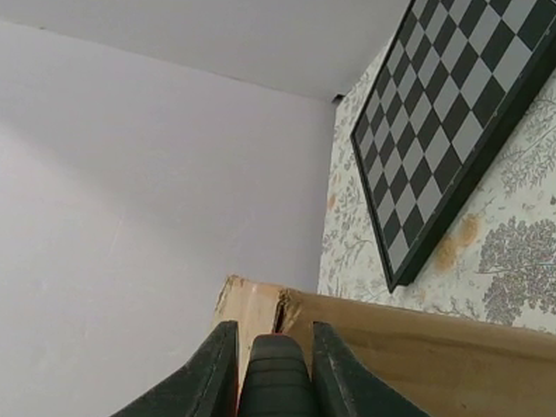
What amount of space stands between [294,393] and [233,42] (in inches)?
34.69

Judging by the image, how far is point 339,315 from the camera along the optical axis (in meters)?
0.24

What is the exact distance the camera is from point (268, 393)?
109 mm

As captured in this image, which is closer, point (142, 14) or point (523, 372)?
point (523, 372)

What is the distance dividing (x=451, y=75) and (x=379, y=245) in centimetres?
19.6

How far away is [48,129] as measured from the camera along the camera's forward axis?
89.7 cm

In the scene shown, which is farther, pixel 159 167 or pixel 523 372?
pixel 159 167

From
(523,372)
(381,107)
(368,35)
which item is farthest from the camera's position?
(368,35)

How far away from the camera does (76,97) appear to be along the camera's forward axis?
92.8cm

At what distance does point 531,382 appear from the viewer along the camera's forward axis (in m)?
0.26

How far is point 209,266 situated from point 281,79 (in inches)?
14.17

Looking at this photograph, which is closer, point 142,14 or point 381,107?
point 381,107

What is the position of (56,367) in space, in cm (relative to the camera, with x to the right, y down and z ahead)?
(-32.2, 23.1, 78.3)

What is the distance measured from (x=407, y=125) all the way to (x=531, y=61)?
202 millimetres

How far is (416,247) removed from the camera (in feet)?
1.79

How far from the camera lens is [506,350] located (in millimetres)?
257

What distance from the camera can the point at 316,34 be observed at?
2.891ft

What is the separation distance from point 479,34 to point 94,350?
0.65 m

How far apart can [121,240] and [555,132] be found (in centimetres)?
65.0

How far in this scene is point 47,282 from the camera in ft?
2.69

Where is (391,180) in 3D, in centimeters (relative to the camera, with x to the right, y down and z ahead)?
(13.0, -3.1, 64.2)

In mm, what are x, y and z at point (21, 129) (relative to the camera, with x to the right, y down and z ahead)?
(-404, -123, 886)

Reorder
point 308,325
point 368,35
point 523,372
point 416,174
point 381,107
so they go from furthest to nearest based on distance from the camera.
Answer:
point 368,35 > point 381,107 > point 416,174 > point 523,372 > point 308,325
